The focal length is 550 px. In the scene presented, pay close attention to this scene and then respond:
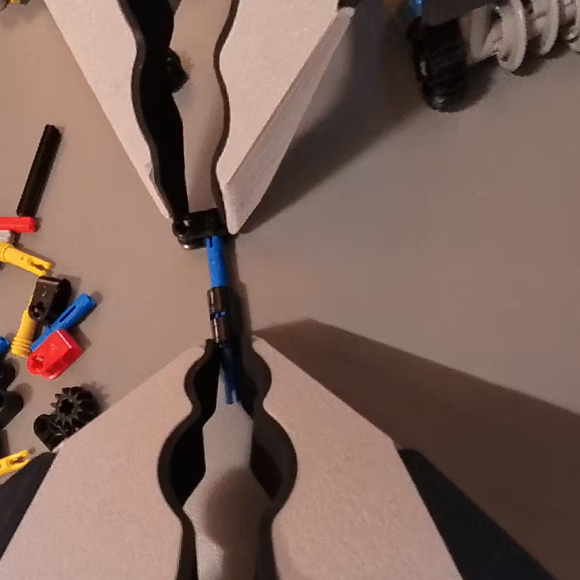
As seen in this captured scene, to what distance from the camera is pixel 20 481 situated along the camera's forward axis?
0.260ft

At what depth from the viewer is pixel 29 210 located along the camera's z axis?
0.18 m

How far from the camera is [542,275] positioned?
0.15 metres

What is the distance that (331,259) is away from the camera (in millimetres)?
157

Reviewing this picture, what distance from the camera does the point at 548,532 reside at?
0.412 feet

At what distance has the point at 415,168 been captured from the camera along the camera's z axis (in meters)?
0.16

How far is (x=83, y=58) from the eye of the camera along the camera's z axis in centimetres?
12.9
